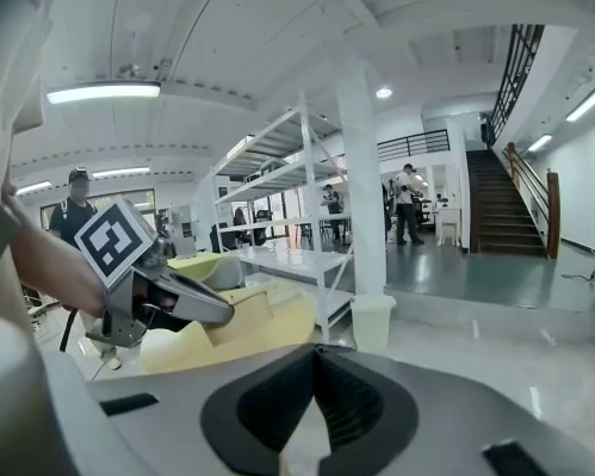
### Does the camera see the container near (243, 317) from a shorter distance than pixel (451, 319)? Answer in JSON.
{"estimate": true}

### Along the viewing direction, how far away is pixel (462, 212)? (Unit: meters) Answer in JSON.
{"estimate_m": 2.401}

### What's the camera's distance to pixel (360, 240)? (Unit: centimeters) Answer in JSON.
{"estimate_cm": 151.8}

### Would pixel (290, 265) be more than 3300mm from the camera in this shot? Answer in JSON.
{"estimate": false}

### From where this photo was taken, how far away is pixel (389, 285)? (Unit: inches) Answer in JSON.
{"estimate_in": 63.1}

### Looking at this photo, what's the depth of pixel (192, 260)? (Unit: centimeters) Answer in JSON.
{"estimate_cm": 161.5}

